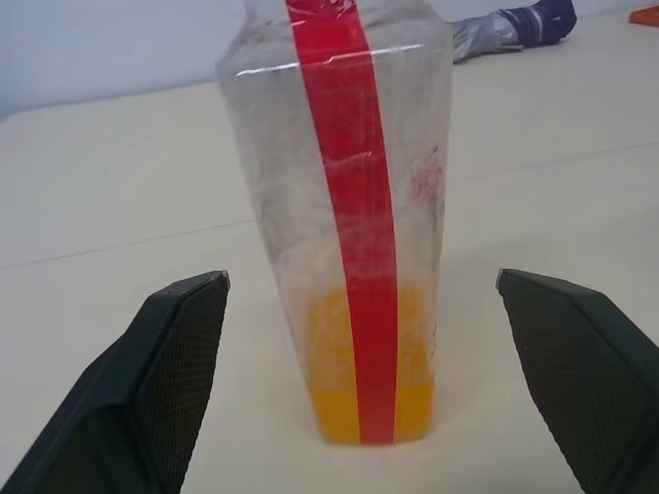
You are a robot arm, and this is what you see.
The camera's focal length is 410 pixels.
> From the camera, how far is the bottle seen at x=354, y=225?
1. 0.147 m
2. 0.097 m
2
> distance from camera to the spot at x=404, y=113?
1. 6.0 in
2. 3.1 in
2
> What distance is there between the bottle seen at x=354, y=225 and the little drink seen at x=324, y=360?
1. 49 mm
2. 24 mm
1
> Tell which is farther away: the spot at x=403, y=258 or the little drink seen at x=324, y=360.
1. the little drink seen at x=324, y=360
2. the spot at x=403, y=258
1
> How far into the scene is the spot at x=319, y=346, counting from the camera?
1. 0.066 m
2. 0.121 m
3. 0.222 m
2
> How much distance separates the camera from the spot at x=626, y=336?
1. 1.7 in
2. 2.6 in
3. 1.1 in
2
